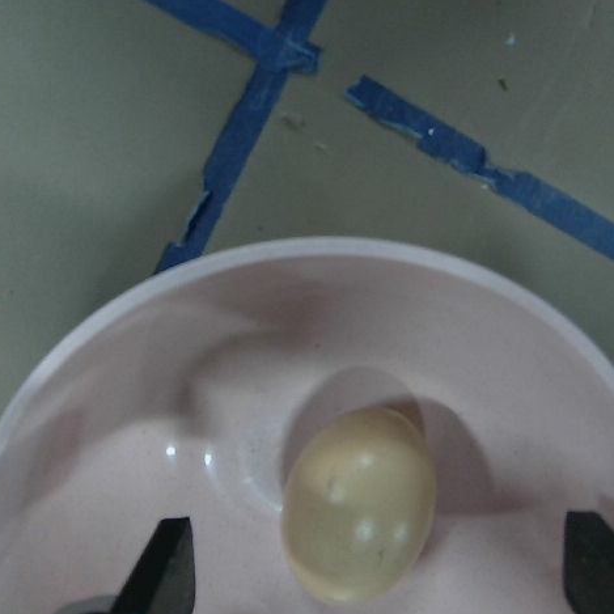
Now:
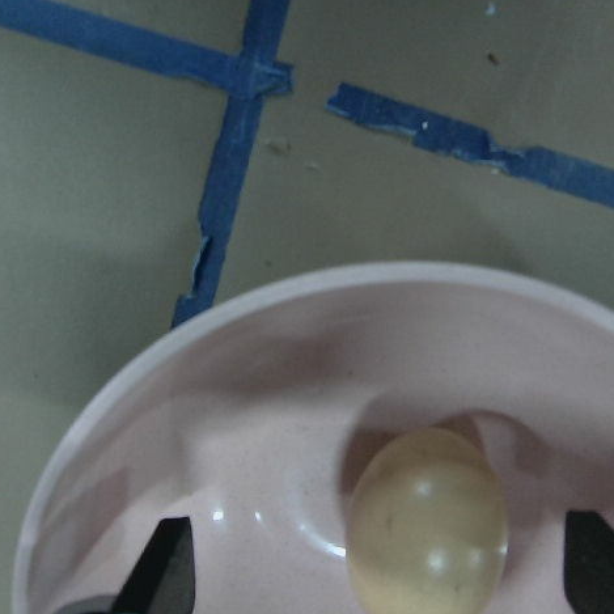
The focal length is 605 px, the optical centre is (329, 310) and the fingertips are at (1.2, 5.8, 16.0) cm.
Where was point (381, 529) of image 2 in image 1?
[321, 489]
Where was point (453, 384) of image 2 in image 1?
[409, 372]
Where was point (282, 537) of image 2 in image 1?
[221, 489]
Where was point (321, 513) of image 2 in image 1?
[263, 473]
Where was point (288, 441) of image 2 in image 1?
[246, 400]
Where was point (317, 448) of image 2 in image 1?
[271, 411]
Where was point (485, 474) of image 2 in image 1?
[424, 457]
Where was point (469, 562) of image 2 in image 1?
[395, 533]
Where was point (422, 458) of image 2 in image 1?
[369, 432]
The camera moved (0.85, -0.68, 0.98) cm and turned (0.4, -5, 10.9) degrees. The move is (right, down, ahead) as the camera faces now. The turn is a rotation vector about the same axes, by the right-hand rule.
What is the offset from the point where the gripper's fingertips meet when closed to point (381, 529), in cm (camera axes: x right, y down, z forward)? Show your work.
Same point in image 1: (321, 489)
Lens distortion: small
Without the rotation = (321, 489) rotated by (-0.4, 5, -10.9) degrees = (408, 488)
Shift in y = 488 − 529 = -41 px
Pixels from centre = 488 − 310 = 178 px
Depth = (focal length × move down − pixels from centre × move ahead) ÷ shift = (605 × (-0.68) − 178 × 0.98) ÷ (-41) = (-411.4 − 174.44) ÷ (-41) = -585.84 ÷ (-41) = 14.3 cm
Right of the camera = (x − centre x) × depth ÷ focal length = (381 − 329) × 14.3 ÷ 605 = 1.2 cm
Down from the camera = (y − centre y) × depth ÷ focal length = (529 − 310) × 14.3 ÷ 605 = 5.2 cm
Offset = (right, down, depth) − fingertips = (1.2, 5.2, 14.3) − (1.2, 5.8, 16.0) = (0.0, -0.6, -1.7) cm
Between the fingers? yes
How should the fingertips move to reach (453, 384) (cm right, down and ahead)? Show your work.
Same point in image 1: (409, 372)
Lens distortion: small
Without the rotation = (409, 372) rotated by (-0.4, 5, -10.9) degrees = (474, 356)
Shift in y = 356 − 384 = -28 px
Pixels from centre = 356 − 310 = 46 px
Depth = (focal length × move down − pixels from centre × move ahead) ÷ shift = (605 × (-0.68) − 46 × 0.98) ÷ (-28) = (-411.4 − 45.08) ÷ (-28) = -456.48 ÷ (-28) = 16.3 cm
Right of the camera = (x − centre x) × depth ÷ focal length = (453 − 329) × 16.3 ÷ 605 = 3.3 cm
Down from the camera = (y − centre y) × depth ÷ focal length = (384 − 310) × 16.3 ÷ 605 = 2.0 cm
Offset = (right, down, depth) − fingertips = (3.3, 2.0, 16.3) − (1.2, 5.8, 16.0) = (2.1, -3.8, 0.3) cm
Between the fingers? no
